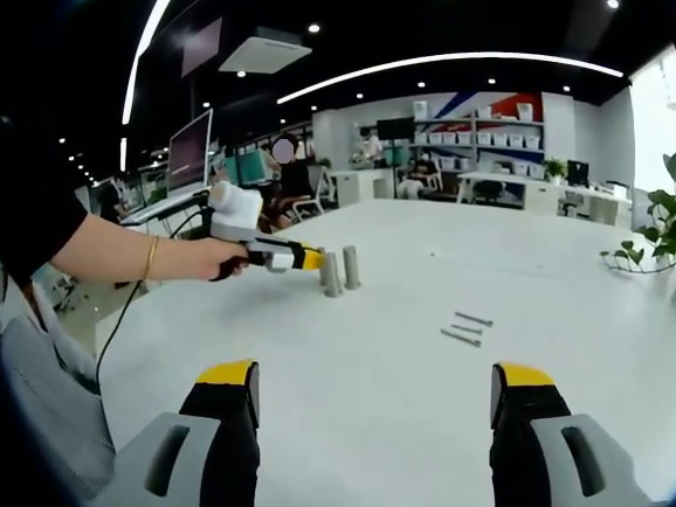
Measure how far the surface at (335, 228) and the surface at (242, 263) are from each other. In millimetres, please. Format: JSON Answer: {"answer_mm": 417}
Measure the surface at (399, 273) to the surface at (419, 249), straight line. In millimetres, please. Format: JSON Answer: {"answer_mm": 122}
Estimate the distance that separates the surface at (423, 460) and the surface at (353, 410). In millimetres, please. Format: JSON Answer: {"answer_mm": 76}
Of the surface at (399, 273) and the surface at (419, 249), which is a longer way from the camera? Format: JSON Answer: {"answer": "surface at (419, 249)"}
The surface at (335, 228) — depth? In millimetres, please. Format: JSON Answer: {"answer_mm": 720}
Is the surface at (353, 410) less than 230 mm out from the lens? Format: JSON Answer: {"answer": true}
